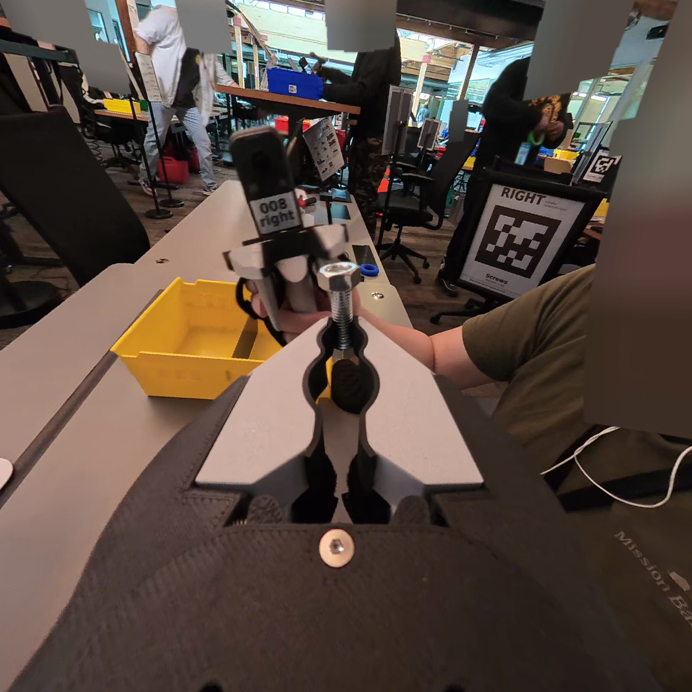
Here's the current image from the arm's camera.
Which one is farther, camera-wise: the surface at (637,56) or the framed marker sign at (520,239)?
The surface at (637,56) is the more distant one.
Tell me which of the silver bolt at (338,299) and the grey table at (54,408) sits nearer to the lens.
The silver bolt, it seems.
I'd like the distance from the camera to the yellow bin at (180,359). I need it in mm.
That's 388 mm.
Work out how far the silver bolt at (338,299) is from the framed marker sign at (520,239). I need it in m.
Around 0.793 m, point to point.
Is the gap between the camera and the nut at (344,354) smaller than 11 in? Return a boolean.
true
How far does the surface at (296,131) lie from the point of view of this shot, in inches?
It's roughly 65.9 in from the lens.
